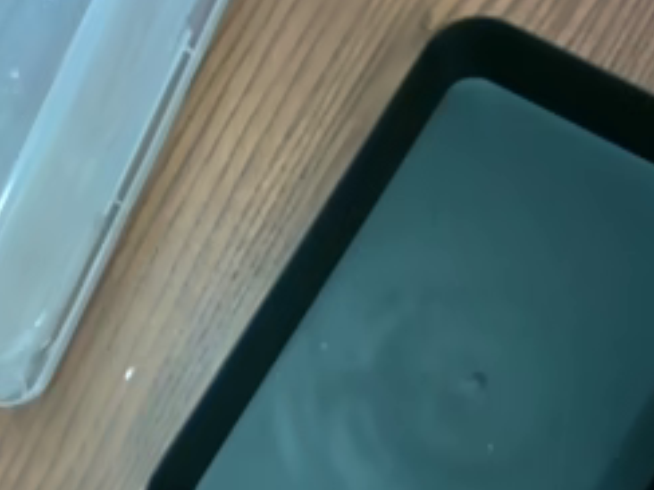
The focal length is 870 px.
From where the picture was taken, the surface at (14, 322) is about 15.1in away.
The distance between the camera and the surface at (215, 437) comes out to 15.6in.
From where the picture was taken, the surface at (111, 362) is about 16.4in away.
